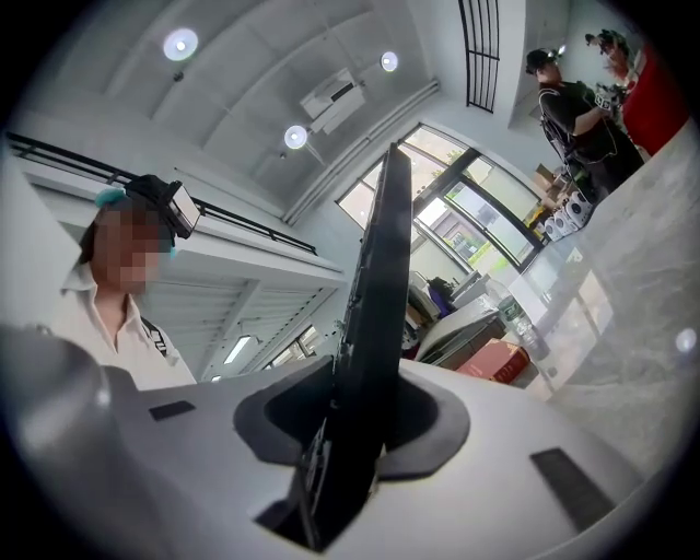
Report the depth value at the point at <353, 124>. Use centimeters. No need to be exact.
394

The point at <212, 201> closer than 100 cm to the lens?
Nope

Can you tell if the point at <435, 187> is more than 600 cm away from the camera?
Nope

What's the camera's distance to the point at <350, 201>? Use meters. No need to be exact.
4.45

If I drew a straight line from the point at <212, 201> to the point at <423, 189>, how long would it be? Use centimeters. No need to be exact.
468

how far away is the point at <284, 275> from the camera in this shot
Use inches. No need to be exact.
91

